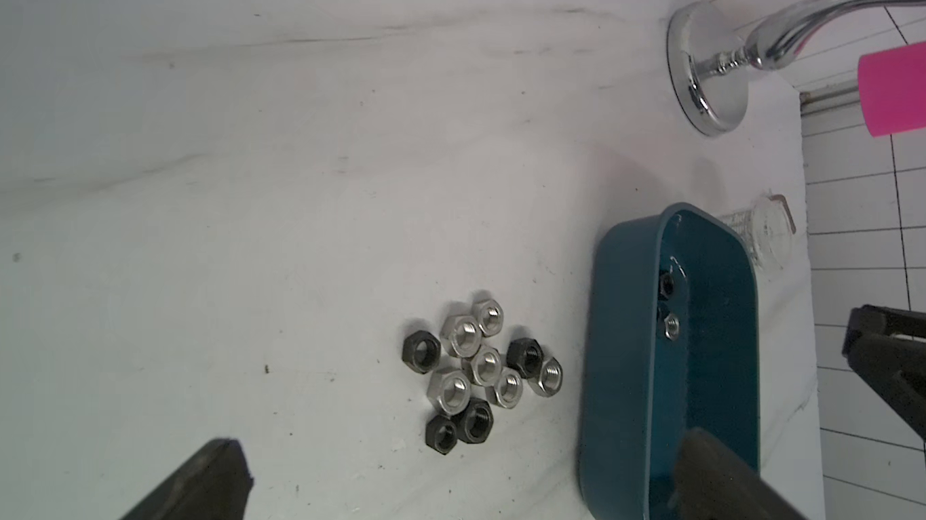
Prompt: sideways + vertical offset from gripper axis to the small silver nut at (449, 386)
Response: 0.5 centimeters to the right, 14.9 centimeters down

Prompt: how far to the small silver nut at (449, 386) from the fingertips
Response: Around 21.0 centimeters

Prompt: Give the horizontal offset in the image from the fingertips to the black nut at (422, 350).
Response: 1.2 centimeters to the left

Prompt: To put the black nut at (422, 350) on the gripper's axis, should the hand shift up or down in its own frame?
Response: Down

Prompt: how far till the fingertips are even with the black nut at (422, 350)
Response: Around 15.4 centimeters

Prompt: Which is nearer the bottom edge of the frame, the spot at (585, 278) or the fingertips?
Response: The fingertips

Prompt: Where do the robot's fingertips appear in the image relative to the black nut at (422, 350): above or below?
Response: Below

